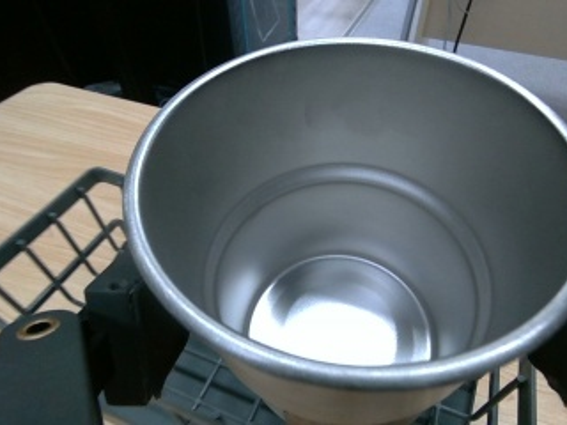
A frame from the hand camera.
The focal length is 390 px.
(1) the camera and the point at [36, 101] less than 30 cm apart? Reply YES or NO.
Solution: NO
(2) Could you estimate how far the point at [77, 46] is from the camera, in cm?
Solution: 125.6
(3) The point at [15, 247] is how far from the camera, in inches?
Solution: 7.4
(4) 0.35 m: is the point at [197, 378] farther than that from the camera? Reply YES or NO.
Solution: NO
